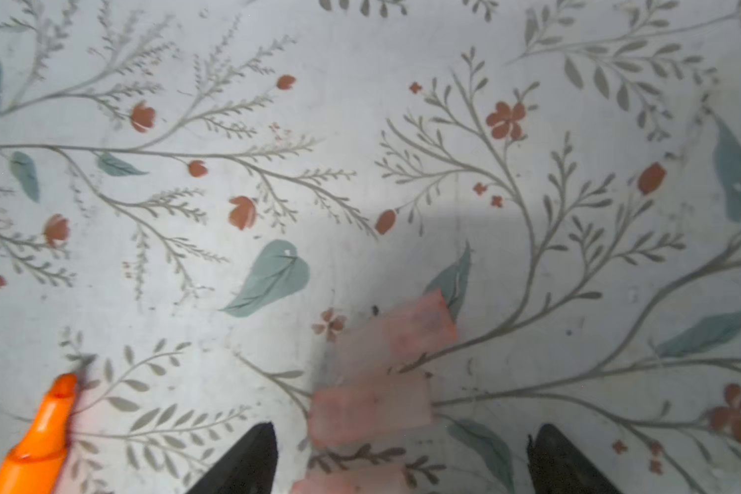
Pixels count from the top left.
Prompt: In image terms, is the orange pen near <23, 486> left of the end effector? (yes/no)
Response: Yes.

